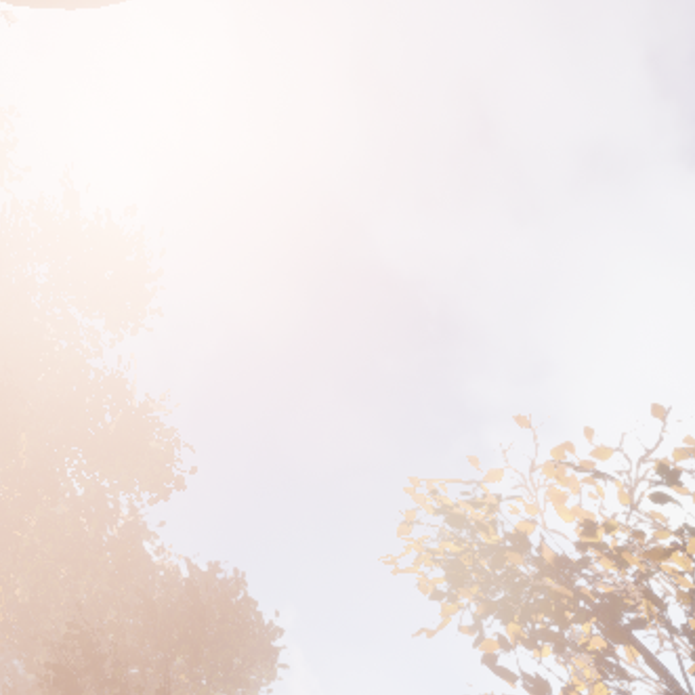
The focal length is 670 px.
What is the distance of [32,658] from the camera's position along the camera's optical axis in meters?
69.3

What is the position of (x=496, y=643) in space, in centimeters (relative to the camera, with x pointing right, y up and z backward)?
(554, -1135, -2590)

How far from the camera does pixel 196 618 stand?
54.2m

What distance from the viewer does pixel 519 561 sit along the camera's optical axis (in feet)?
70.8

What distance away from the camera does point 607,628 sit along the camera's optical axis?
2009 centimetres

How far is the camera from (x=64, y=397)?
61.5m

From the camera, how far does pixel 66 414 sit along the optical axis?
63718 millimetres

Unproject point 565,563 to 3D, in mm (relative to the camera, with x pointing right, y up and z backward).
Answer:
(7561, -7691, -24249)

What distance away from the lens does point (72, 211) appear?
6500 cm

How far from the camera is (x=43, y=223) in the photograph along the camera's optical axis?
2658 inches

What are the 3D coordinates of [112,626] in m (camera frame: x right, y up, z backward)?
(-21.01, -24.75, -57.21)

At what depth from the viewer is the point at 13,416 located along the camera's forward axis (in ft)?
175
